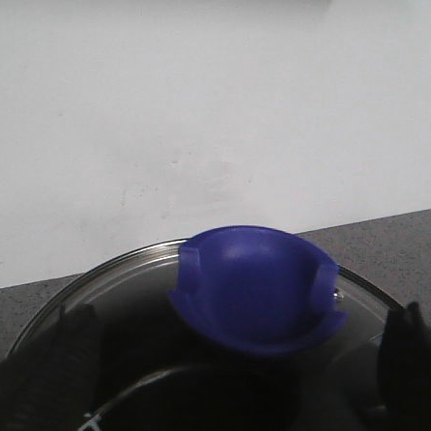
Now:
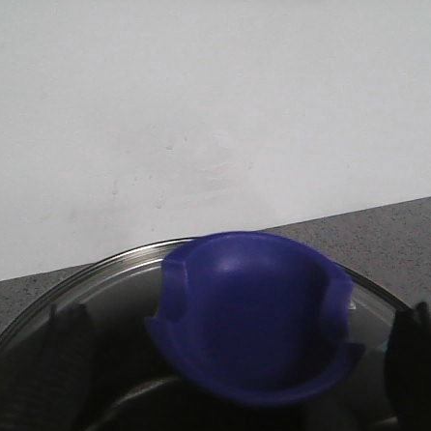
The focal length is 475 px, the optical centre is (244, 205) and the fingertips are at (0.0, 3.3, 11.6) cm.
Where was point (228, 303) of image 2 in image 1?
[234, 283]
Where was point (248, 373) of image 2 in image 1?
[251, 335]
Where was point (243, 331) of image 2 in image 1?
[246, 305]
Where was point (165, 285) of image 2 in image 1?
[182, 267]
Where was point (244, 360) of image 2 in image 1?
[248, 326]
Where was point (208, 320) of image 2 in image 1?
[217, 296]
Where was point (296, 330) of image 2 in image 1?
[291, 305]
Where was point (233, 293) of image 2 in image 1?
[238, 276]
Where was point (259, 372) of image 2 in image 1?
[260, 335]
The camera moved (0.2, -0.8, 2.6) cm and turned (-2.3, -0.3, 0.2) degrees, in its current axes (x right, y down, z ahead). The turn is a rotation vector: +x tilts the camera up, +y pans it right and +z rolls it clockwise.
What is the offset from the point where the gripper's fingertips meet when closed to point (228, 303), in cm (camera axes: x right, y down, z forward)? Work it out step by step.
In image 1: (234, 283)
Lens distortion: small
Corrected for the turn = (234, 283) rotated by (2.3, 0.3, -0.2) degrees = (237, 264)
Parallax in y = 264 − 303 = -39 px
Pixels from centre = 264 − 205 = 59 px
Depth = (focal length × move down − pixels from centre × move ahead) ÷ parallax = (475 × (-0.8) − 59 × 2.6) ÷ (-39) = (-380 − 153.4) ÷ (-39) = -533.4 ÷ (-39) = 13.7 cm
Right of the camera = (x − centre x) × depth ÷ focal length = (228 − 244) × 13.7 ÷ 475 = -0.5 cm
Down from the camera = (y − centre y) × depth ÷ focal length = (303 − 205) × 13.7 ÷ 475 = 2.8 cm
From the fingertips = (right, down, depth) − fingertips = (-0.5, 2.8, 13.7) − (0.0, 3.3, 11.6) = (-0.5, -0.5, 2.1) cm
If I closed now, would that point be between the fingertips? no
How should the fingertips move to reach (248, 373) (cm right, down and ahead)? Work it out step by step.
In image 1: (251, 335)
Lens distortion: small
Corrected for the turn = (251, 335) rotated by (2.3, 0.3, -0.2) degrees = (254, 315)
Parallax in y = 315 − 373 = -58 px
Pixels from centre = 315 − 205 = 110 px
Depth = (focal length × move down − pixels from centre × move ahead) ÷ parallax = (475 × (-0.8) − 110 × 2.6) ÷ (-58) = (-380 − 286) ÷ (-58) = -666 ÷ (-58) = 11.5 cm
Right of the camera = (x − centre x) × depth ÷ focal length = (248 − 244) × 11.5 ÷ 475 = 0.1 cm
Down from the camera = (y − centre y) × depth ÷ focal length = (373 − 205) × 11.5 ÷ 475 = 4.1 cm
From the fingertips = (right, down, depth) − fingertips = (0.1, 4.1, 11.5) − (0.0, 3.3, 11.6) = (0.1, 0.8, -0.1) cm
If I closed now, would that point be between the fingertips? yes
